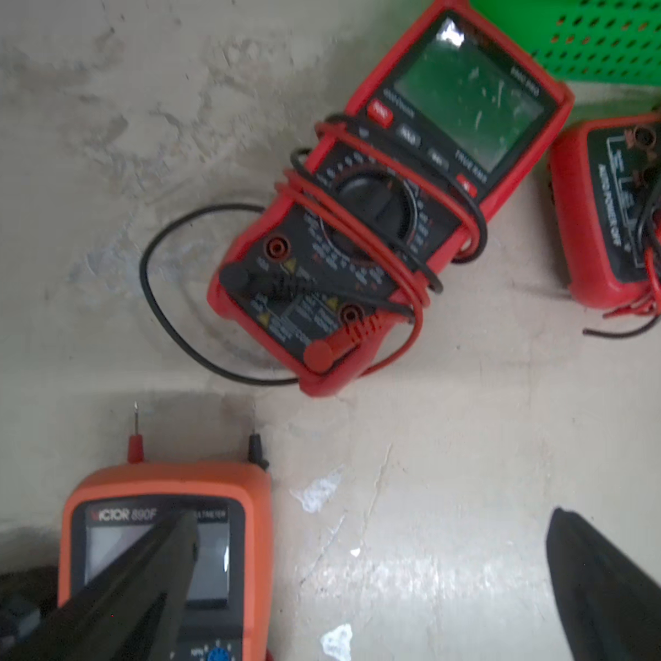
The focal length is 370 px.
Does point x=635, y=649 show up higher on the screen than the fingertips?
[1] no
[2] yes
[1]
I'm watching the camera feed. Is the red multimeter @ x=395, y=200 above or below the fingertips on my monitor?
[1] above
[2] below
[1]
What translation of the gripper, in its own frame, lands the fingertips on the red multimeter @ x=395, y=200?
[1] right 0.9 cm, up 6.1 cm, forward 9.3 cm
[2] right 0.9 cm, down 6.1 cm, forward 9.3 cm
[1]
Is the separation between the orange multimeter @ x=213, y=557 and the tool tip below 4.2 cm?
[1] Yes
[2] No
[2]
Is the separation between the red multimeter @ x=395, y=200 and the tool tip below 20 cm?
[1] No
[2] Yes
[2]
